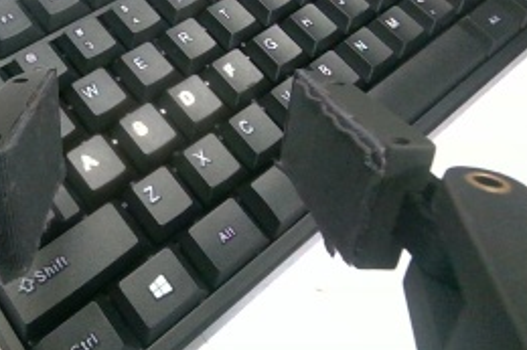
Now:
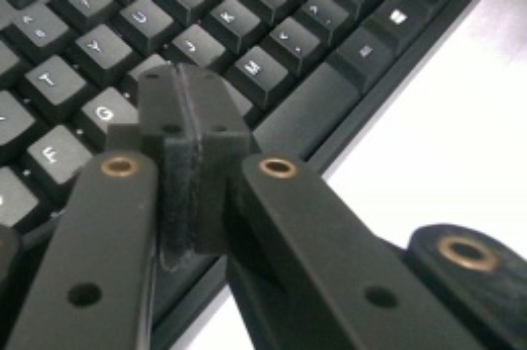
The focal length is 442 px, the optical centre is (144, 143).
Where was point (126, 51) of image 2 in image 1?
out of view
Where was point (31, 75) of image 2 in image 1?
[212, 9]
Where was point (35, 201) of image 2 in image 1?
[219, 102]
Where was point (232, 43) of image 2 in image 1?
[373, 2]
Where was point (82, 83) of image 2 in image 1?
[252, 20]
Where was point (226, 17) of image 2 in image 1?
out of view
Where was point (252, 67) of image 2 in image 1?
[392, 22]
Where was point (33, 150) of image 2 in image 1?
[216, 65]
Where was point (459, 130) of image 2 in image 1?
out of view
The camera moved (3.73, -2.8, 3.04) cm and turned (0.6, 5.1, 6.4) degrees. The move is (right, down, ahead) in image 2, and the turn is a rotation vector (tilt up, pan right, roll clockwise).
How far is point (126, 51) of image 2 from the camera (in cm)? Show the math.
Same point in image 1: out of view, so can't triangulate
Depth ≈ 13.5 cm
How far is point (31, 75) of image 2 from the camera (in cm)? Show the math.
Same point in image 1: (212, 9)
Lens distortion: small
Corrected for the turn = (212, 9) rotated by (-0.6, -5.1, -6.4) degrees = (157, 11)
Disparity in x = 157 − 31 = 126 px
Pixels from centre = 157 − 144 = 13 px
Depth = (focal length × move right − pixels from centre × move ahead) ÷ disparity = (442 × 3.73 − 13 × 3.04) ÷ 126 = (1648.66 − 39.52) ÷ 126 = 1609.14 ÷ 126 = 12.8 cm
